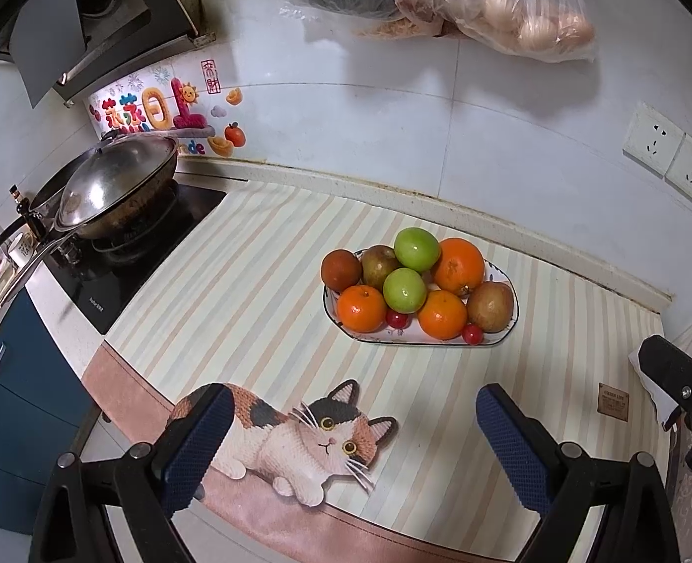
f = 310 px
(1) Could you estimate how far the point at 430,133 is from the camera in centimetres?
Solution: 42.1 cm
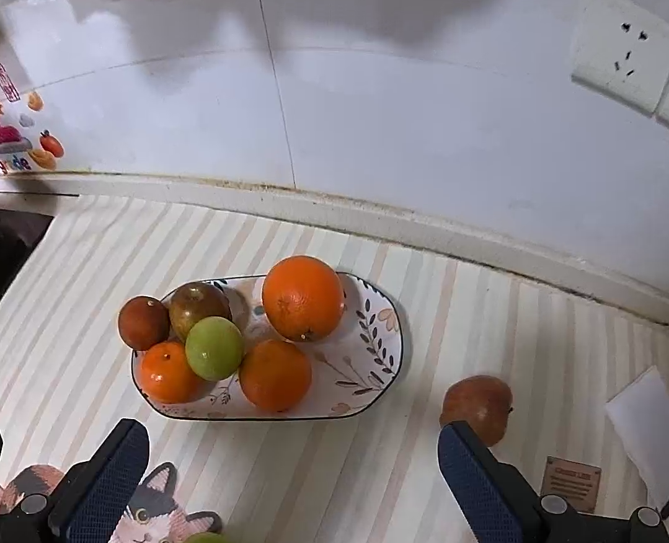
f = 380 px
(2) Could you estimate how far the point at 97,62 is from the camera in centimetres?
Solution: 35.3 cm
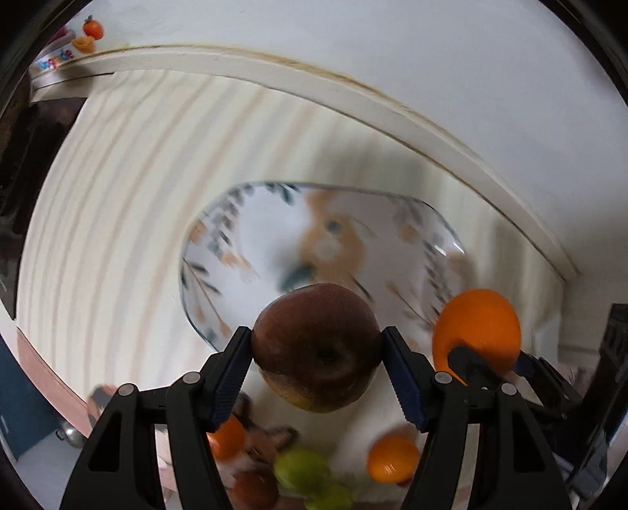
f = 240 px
(3) Could you estimate how far the point at 122,369 is from the camera in centimetres?
Solution: 19.4 cm
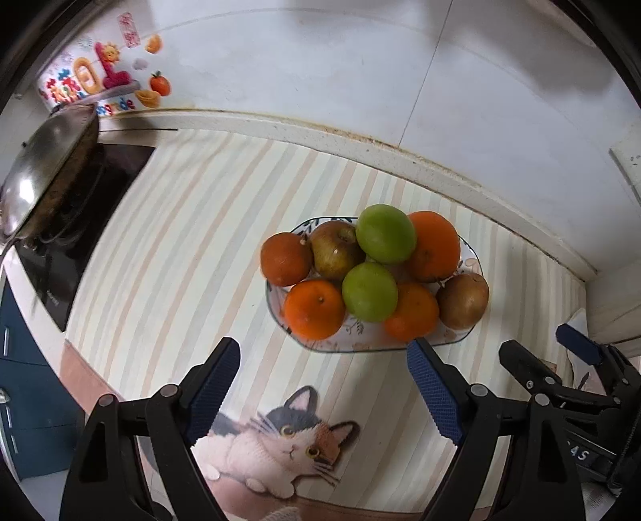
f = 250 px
(4) Could you estimate how far the point at 236,435 is from the camera in centimetres?
Solution: 23.2 cm
